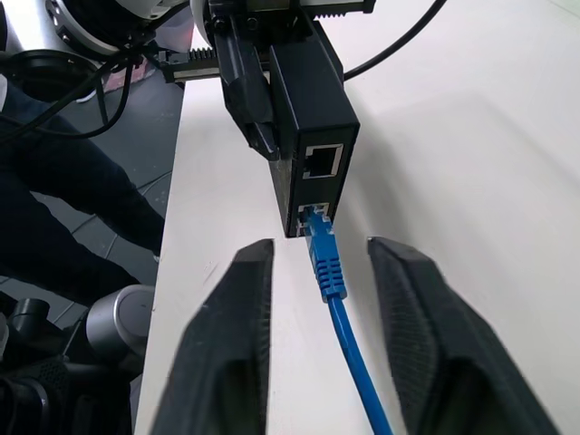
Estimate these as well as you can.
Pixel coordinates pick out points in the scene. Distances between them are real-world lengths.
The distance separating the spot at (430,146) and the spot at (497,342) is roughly 21 cm.
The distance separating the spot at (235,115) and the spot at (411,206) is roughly 14 cm.
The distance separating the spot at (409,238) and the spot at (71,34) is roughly 26 cm.
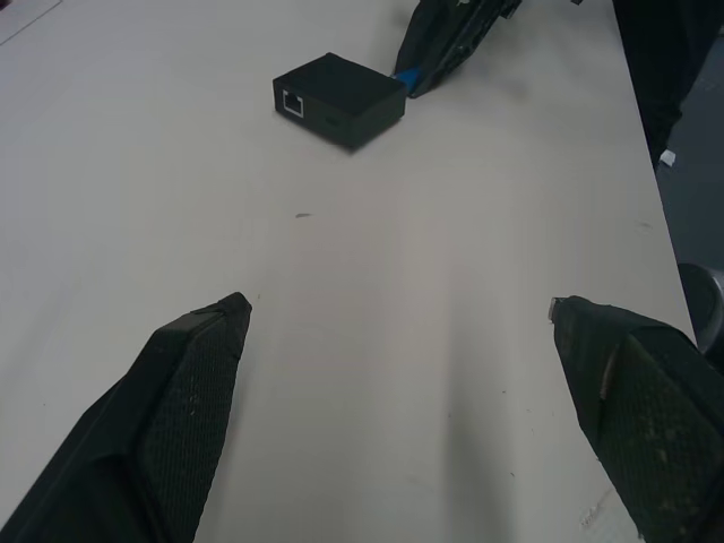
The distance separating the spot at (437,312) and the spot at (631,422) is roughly 10 cm.
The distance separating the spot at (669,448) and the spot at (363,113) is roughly 19 cm.
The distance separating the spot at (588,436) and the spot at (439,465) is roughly 6 cm.
